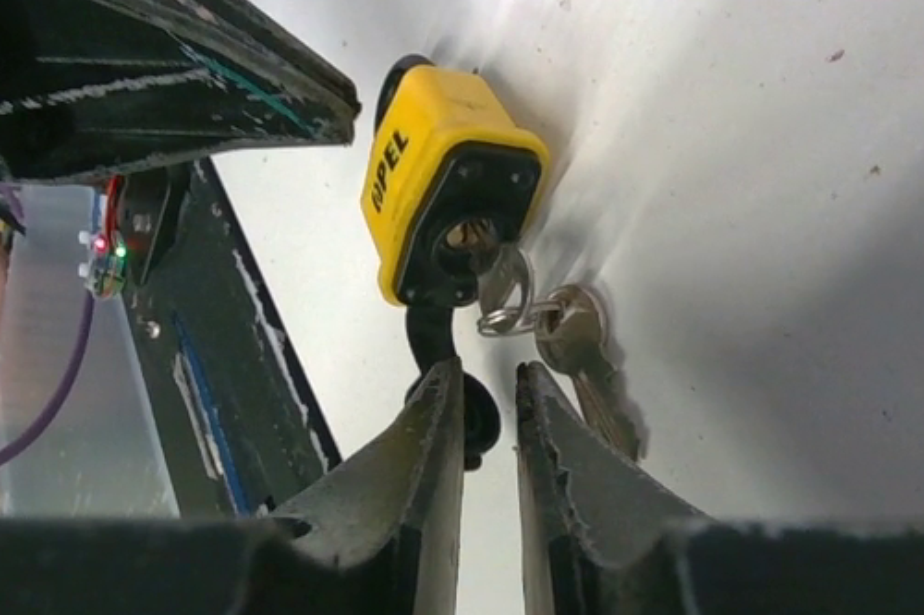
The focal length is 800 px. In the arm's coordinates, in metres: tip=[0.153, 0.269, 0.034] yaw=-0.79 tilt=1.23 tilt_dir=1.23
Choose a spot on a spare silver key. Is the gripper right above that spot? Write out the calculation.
Spare silver key: pixel (586, 366)
Where the gripper would land: (587, 376)
Gap right in the picture ≈ 0.000 m
Gap up in the picture ≈ 0.001 m
Picture right, in the arm's axes = (cos(yaw), sin(yaw)) = (cos(-0.79), sin(-0.79)) = (0.704, -0.710)
Picture up, in the arm's axes = (-sin(yaw), cos(yaw)) = (0.710, 0.704)
Move = gap right × picture right + gap up × picture up = 0.000 × (0.704, -0.710) + 0.001 × (0.710, 0.704) = (0.001, 0.001) m
Goal = tip + move = (0.153, 0.269) + (0.001, 0.001) = (0.154, 0.270) m
Distance to move = √(0.001² + 0.001²) = 0.001 m
Lined up (within 0.02 m)? 0.001 < 0.02, so yes
